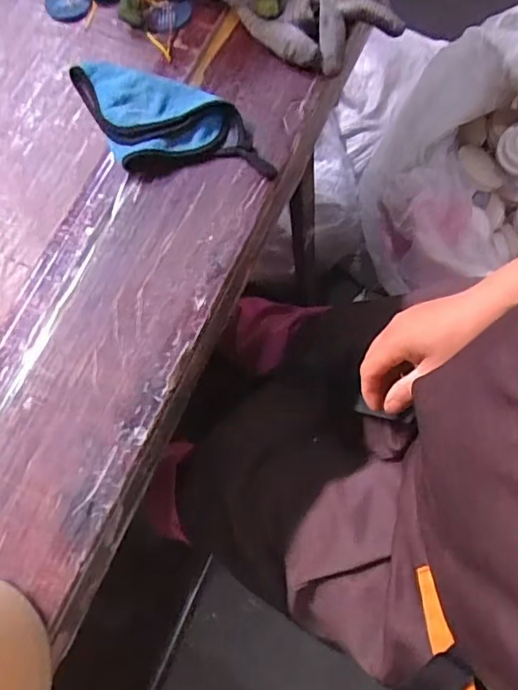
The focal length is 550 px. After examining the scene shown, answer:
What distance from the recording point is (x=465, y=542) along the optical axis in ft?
0.96

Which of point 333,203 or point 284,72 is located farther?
point 333,203

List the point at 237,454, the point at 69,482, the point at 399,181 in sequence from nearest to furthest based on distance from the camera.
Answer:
the point at 69,482, the point at 237,454, the point at 399,181

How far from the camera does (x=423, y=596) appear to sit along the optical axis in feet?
1.40

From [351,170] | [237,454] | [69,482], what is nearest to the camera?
[69,482]

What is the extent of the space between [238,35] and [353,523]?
48.4 centimetres

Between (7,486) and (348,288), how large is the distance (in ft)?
2.69

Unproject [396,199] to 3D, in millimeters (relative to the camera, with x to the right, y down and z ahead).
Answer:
(189, -199, 735)

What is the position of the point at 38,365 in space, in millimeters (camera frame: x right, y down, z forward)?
(-186, 17, 478)

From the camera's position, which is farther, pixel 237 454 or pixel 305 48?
pixel 237 454

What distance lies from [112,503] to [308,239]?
0.42 metres

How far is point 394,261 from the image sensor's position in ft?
2.59

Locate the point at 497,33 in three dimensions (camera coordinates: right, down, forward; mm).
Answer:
(306, -400, 678)

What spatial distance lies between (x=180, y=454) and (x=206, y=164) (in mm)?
326

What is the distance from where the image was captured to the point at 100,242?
0.51 m

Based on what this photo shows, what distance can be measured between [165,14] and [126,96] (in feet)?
0.37

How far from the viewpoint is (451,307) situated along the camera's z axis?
0.42 metres

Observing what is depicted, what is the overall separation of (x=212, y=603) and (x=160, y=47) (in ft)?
2.91

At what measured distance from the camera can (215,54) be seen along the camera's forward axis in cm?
54.2

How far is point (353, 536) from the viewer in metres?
0.50

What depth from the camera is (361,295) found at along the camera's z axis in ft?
3.71

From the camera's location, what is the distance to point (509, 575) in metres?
0.26

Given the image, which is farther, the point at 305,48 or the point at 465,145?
the point at 465,145
